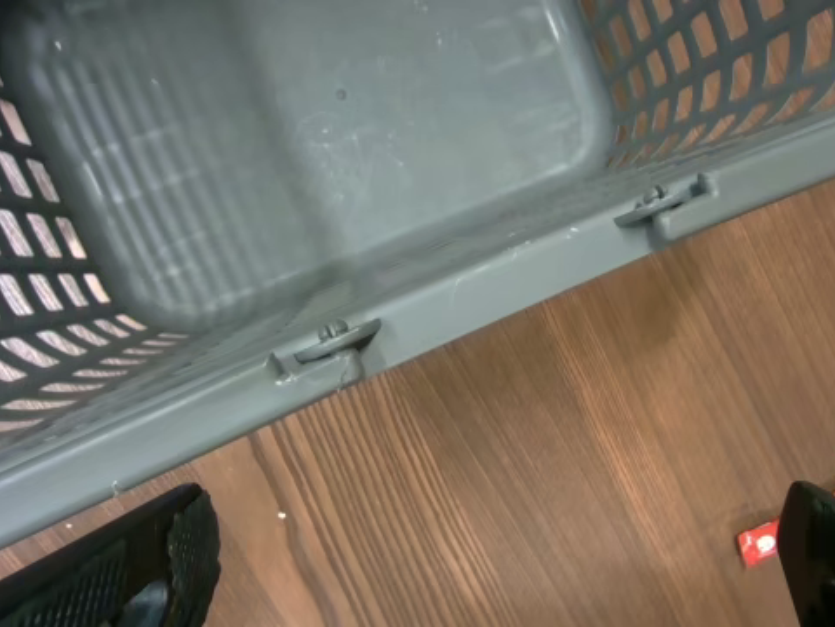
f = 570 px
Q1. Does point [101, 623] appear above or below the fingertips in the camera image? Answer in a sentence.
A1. Point [101, 623] appears below the fingertips in the camera image.

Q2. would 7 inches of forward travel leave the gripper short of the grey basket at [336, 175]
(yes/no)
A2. yes

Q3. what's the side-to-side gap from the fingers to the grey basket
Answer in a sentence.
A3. To line the gripper up with the grey basket, it needs to move 4.4 inches left.

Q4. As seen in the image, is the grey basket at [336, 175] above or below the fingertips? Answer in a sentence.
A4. In the image, the grey basket at [336, 175] is above the fingertips.

